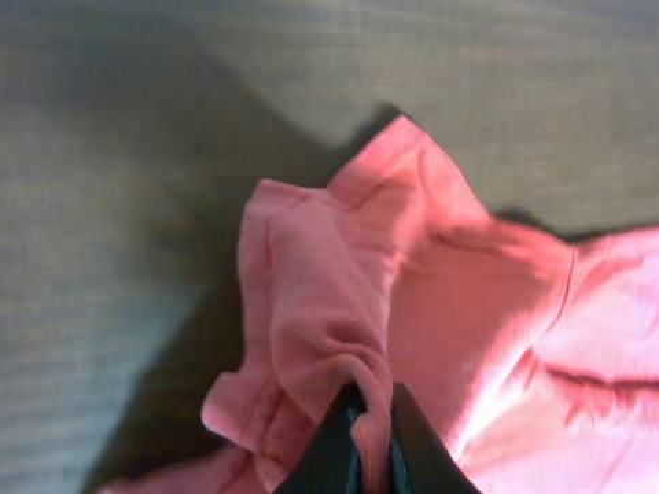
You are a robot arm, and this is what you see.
Operator: Which one is less deep in the scene, the surface at (613,34) or the surface at (116,19)?
Robot: The surface at (116,19).
Operator: Which one is closer up, the surface at (192,187) or the surface at (599,291)?
Robot: The surface at (192,187).
Operator: Determine the distance from the surface at (116,19) to the surface at (599,291). Give it in m.
Robot: 0.287 m.
